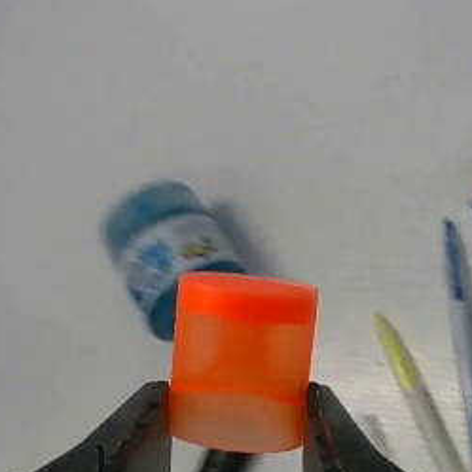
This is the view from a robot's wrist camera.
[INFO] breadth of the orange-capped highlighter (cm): 2.5
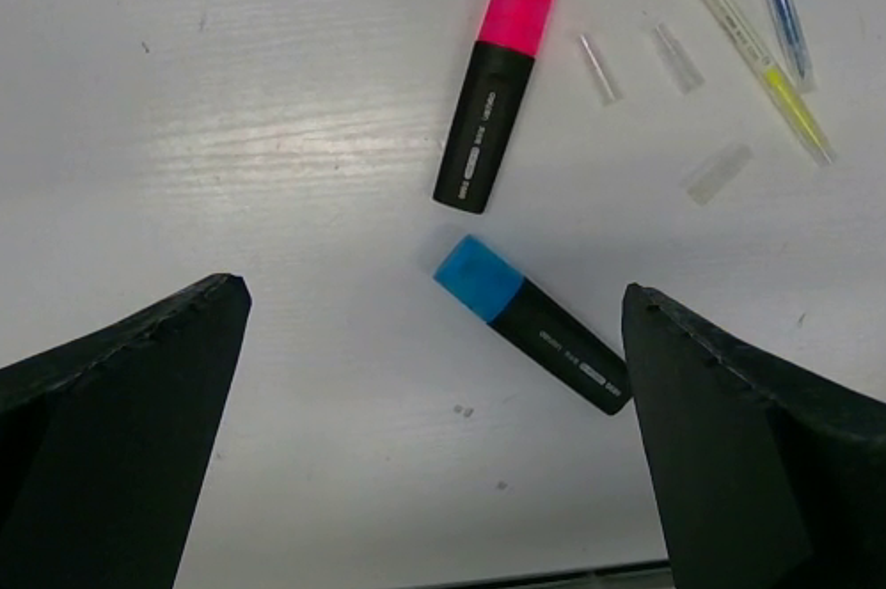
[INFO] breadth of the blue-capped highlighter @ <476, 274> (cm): 2.5
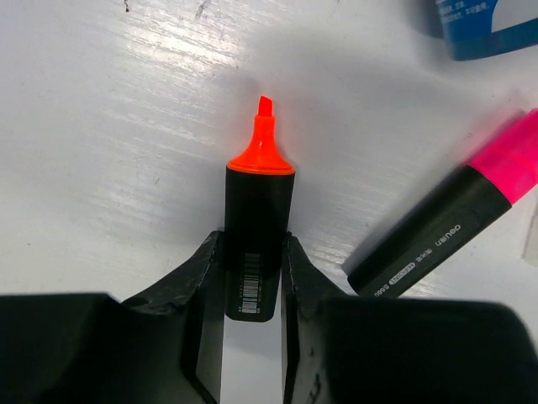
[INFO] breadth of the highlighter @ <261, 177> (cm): 2.6
